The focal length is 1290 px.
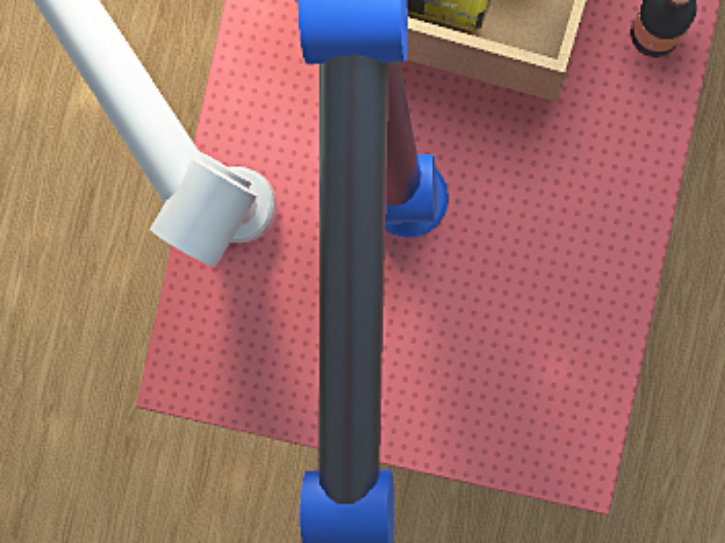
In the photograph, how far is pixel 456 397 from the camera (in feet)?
5.105

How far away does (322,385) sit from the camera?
3.773 ft

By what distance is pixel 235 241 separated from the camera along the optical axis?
155.7 centimetres

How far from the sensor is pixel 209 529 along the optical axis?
2.287 metres

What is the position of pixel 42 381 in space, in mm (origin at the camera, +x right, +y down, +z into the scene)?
(-568, 195, 2325)

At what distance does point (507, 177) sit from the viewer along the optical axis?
5.089 feet

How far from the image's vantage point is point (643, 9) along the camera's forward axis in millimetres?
1395

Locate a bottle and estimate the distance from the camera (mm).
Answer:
(664, 17), 1365 mm

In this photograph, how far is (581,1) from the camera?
132.5cm

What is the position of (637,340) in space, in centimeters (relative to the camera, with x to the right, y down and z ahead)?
(33.0, 8.3, 153.1)

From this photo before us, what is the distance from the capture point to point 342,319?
3.642 feet
